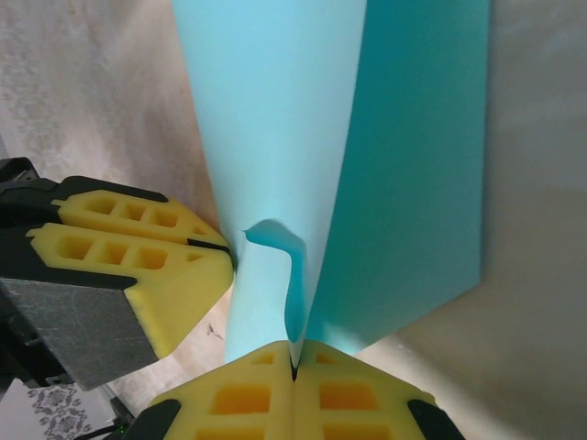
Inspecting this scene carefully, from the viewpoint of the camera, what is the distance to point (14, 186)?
129 millimetres

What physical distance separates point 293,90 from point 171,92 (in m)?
0.069

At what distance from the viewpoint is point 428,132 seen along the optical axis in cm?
7.0

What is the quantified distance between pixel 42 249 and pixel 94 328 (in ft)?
0.094

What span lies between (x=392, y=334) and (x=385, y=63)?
0.216 ft

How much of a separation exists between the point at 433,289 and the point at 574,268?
2.7cm

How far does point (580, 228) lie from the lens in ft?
0.190

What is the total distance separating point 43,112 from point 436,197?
362 mm

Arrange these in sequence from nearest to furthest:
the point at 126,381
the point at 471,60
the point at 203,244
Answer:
the point at 471,60
the point at 203,244
the point at 126,381

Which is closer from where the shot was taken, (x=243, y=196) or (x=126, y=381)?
(x=243, y=196)

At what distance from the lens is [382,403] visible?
0.204 feet

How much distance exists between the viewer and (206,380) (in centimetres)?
7.0

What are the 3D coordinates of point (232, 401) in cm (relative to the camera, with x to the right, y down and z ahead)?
(-1.2, 3.5, 7.1)

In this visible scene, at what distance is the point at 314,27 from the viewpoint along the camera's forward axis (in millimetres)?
82

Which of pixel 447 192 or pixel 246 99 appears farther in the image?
pixel 246 99

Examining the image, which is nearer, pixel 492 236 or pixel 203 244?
pixel 492 236

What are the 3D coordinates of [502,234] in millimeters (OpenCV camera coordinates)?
(39, 2, 67)

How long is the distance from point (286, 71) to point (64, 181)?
0.101m

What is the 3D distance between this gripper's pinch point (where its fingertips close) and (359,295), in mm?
24

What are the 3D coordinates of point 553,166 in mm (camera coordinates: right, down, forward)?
(42, -9, 58)

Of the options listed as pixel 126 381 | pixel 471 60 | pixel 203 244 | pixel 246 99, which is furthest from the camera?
pixel 126 381

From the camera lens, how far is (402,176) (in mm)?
77

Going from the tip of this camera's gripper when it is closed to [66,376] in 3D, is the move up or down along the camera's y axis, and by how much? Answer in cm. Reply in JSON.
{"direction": "down", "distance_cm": 2.2}

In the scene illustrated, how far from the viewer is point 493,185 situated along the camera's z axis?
65mm

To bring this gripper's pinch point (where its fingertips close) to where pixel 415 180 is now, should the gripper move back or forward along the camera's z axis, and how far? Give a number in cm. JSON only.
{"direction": "back", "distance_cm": 1.9}

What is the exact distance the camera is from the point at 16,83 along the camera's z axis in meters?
0.369

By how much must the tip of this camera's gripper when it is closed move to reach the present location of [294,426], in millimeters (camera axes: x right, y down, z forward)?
(0, -3, -37)
